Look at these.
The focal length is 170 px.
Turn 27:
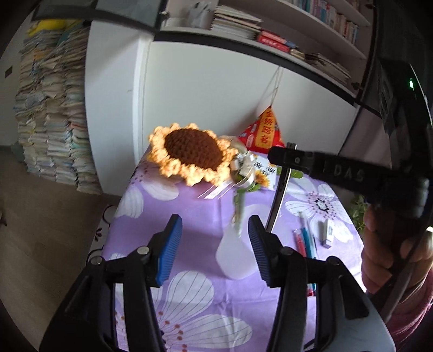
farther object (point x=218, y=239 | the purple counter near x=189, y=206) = purple counter near x=189, y=206
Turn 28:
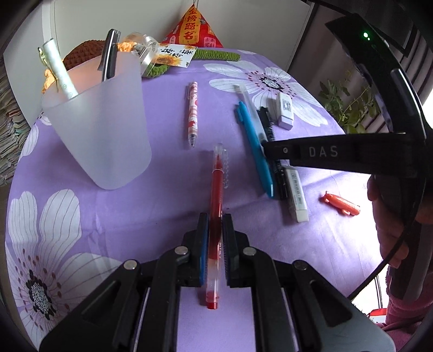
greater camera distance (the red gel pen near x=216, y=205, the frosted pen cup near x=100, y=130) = red gel pen
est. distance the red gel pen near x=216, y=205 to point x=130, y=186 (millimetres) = 76
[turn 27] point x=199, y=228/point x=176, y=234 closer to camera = point x=176, y=234
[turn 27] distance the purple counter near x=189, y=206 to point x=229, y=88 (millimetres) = 482
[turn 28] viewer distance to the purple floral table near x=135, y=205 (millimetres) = 123
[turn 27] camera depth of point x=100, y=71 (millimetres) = 398
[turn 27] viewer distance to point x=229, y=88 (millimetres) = 567
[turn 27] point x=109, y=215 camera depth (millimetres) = 762
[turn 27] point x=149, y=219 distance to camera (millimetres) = 256
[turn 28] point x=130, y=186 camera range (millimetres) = 131
